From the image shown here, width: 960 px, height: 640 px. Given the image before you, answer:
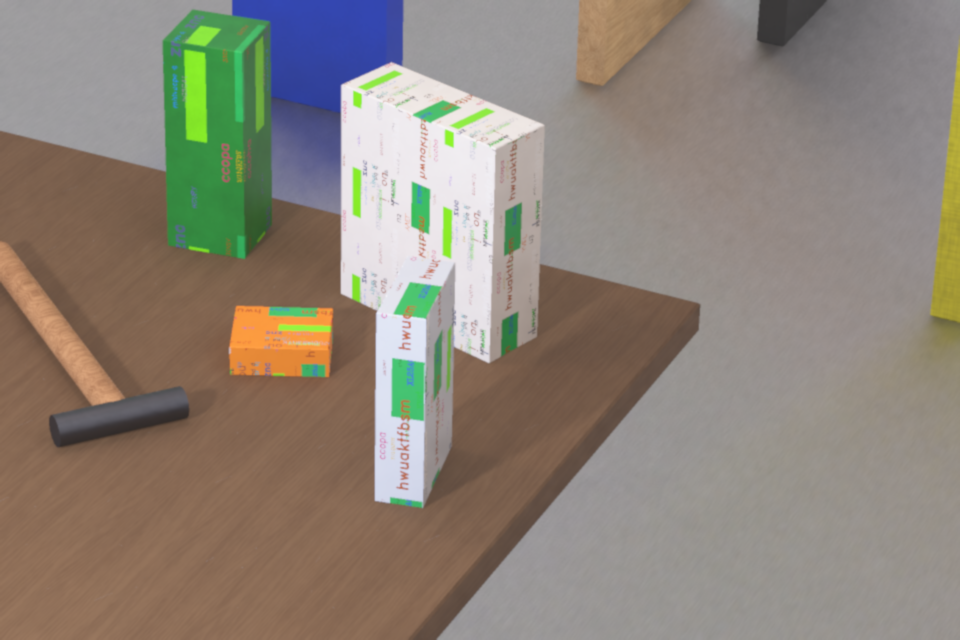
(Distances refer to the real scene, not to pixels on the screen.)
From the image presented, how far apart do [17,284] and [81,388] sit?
0.555 ft

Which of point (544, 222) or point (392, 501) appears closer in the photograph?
point (392, 501)

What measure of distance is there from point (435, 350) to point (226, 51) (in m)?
0.42

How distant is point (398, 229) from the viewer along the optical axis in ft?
9.03

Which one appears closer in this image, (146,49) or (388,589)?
(388,589)

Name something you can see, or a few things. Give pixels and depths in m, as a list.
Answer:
- hammer (84, 370): 2.667 m

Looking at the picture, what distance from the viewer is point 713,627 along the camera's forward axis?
3.97 meters

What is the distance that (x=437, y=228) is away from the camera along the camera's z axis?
2.72 metres

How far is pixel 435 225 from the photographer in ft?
8.92

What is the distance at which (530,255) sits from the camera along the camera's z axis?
8.951 feet

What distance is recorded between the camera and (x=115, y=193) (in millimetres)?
2989

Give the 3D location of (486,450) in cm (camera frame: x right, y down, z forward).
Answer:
(0.5, 10.5, 261.9)

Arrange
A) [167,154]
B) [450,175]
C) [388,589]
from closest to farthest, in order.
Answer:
[388,589] < [450,175] < [167,154]

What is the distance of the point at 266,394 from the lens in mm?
2686

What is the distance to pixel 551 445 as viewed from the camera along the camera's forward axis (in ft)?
8.62

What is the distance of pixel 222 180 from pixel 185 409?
292 millimetres

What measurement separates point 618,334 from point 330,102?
2432mm

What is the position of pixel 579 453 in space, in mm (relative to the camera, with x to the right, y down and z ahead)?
(80, 108, 2638)
